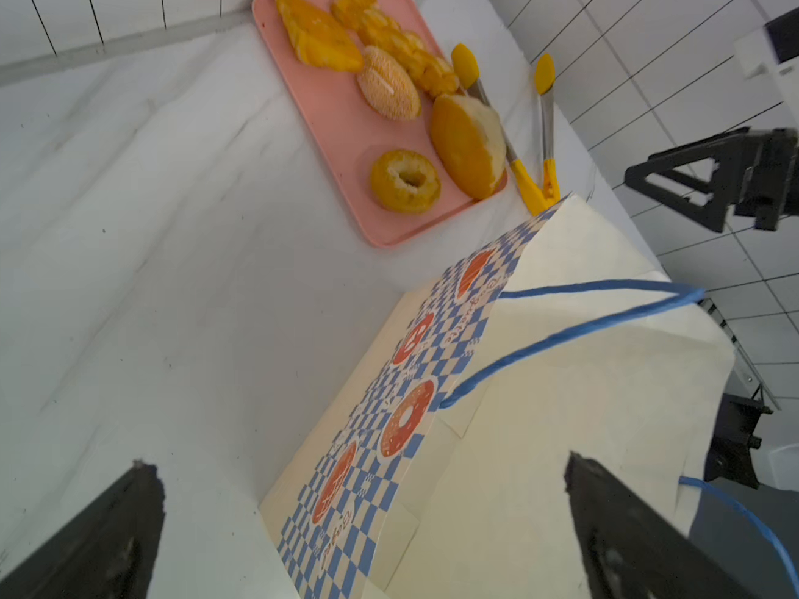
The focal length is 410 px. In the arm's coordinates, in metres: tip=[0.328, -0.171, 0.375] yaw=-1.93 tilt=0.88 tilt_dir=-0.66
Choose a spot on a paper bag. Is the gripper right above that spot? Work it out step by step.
Paper bag: pixel (416, 504)
Where the gripper would land: (229, 423)
Error right in the image ≈ 0.211 m
Error up in the image ≈ -0.082 m
Image right, in the arm's axes = (cos(yaw), sin(yaw)) = (cos(-1.93), sin(-1.93)) = (-0.352, -0.936)
Image up, in the arm's axes = (-sin(yaw), cos(yaw)) = (0.936, -0.352)
Move = error right * image right + error up * image up = 0.211 * (-0.352, -0.936) + (-0.082) * (0.936, -0.352) = (-0.151, -0.169) m
Goal = tip + move = (0.328, -0.171) + (-0.151, -0.169) = (0.177, -0.340) m
Distance to move = sqrt((-0.151)^2 + (-0.169)^2) = 0.227 m
Lined up (within 0.02 m)? 0.227 >= 0.02, so no
